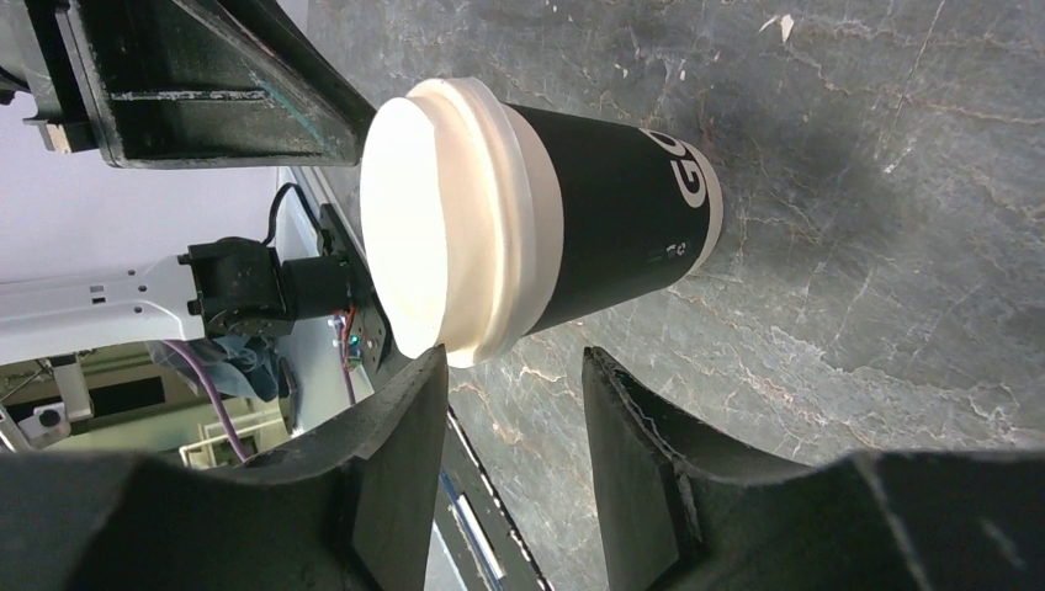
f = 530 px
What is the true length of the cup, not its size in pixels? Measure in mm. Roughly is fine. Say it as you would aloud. One hundred sixteen millimetres.
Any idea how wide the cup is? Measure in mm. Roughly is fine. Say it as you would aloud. Seventy-one millimetres.
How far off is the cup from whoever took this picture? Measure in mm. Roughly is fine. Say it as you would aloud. One hundred thirty-eight millimetres.
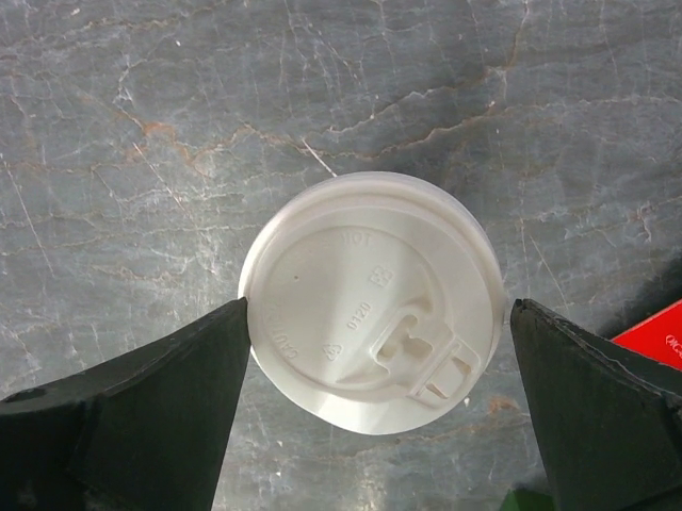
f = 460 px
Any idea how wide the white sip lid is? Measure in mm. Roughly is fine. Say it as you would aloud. Eighty-two millimetres.
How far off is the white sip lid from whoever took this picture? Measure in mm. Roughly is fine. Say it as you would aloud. One hundred thirty-eight millimetres.
